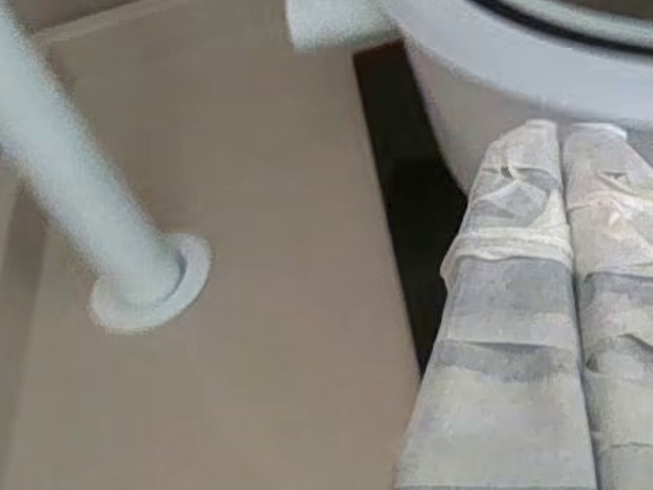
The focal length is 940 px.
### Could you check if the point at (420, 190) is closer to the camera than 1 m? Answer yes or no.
yes

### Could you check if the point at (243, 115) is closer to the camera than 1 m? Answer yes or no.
yes

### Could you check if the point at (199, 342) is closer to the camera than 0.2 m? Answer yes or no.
no

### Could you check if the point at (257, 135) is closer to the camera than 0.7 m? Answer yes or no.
yes

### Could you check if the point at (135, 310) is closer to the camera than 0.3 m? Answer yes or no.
no

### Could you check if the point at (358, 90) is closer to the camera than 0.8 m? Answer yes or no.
yes

